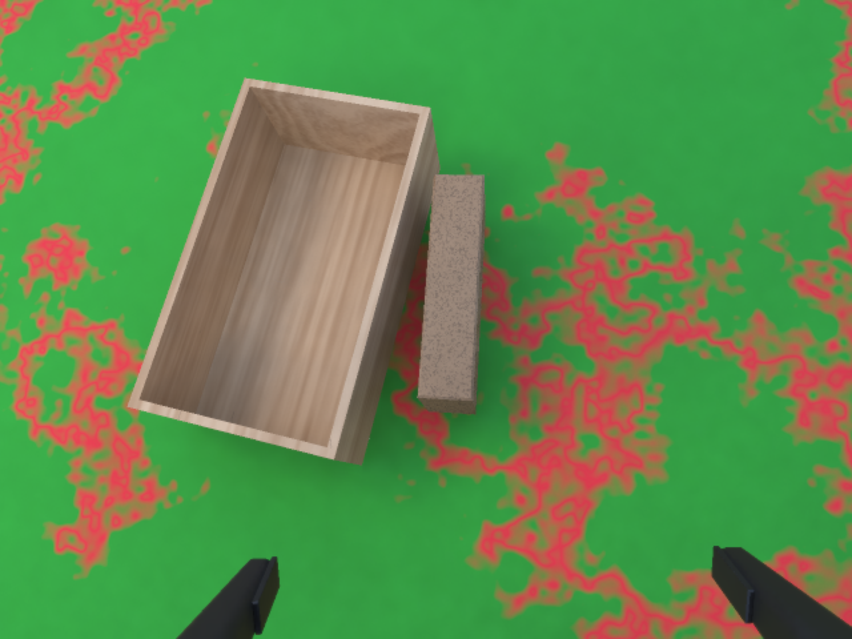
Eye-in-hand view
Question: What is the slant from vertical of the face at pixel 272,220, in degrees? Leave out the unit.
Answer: 90

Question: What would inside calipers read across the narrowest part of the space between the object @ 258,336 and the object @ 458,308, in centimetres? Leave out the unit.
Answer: 0.6

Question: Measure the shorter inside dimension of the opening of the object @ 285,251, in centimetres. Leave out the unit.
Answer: 6.5

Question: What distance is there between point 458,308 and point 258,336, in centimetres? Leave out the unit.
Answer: 8.9

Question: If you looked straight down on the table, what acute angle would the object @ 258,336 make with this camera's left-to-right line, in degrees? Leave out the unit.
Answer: 76

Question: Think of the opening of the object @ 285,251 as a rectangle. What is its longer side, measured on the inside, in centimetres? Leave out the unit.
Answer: 12.0

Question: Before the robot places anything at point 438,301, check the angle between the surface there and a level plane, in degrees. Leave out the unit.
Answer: 0

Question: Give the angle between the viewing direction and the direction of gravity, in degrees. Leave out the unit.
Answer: 16

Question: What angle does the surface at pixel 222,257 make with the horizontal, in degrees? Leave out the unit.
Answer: 90

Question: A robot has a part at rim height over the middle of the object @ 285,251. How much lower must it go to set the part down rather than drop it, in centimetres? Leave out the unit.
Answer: 4.1

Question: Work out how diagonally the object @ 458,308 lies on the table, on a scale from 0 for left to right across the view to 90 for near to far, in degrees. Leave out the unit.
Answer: 86

